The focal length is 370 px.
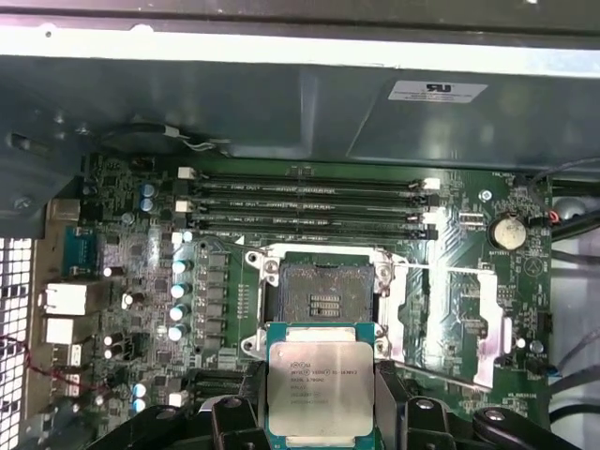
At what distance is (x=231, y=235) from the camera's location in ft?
0.781

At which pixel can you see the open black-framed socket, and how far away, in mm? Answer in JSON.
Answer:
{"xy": [324, 292], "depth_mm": 234}

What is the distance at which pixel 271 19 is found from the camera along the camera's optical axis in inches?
3.49

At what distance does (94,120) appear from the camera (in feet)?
0.593

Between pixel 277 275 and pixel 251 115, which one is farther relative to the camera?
pixel 277 275

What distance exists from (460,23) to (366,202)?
0.151 m

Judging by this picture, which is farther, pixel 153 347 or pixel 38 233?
pixel 153 347

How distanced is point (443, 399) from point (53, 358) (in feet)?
0.792

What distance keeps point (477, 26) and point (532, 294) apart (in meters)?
0.203

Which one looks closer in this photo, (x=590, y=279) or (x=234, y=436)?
(x=234, y=436)

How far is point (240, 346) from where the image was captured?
0.236m

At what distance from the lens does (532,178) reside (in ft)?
0.753

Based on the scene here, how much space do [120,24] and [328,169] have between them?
160 millimetres

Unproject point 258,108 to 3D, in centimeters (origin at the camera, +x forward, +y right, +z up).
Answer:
(15.7, -1.7, 5.2)

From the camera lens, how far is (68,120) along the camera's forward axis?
0.176 metres

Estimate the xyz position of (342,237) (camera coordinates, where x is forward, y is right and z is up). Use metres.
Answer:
(0.236, 0.028, -0.005)

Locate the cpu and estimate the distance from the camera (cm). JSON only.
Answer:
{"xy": [321, 375], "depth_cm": 15.0}

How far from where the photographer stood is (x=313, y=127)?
0.177 metres

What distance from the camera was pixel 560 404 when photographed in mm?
244
